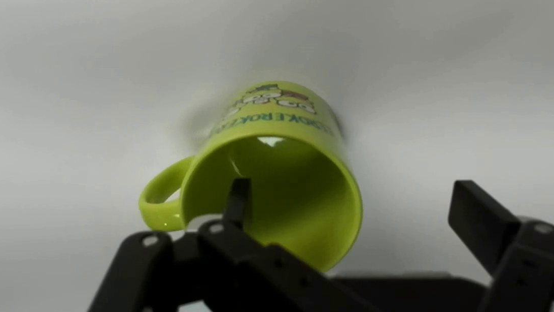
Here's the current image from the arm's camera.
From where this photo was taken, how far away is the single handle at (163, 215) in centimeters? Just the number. 19.3
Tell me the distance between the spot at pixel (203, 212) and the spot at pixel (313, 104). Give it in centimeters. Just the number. 8.4
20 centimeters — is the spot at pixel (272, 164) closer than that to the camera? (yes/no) No
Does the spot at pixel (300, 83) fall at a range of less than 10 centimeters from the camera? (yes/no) No
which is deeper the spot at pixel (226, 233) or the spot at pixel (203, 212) spot at pixel (203, 212)
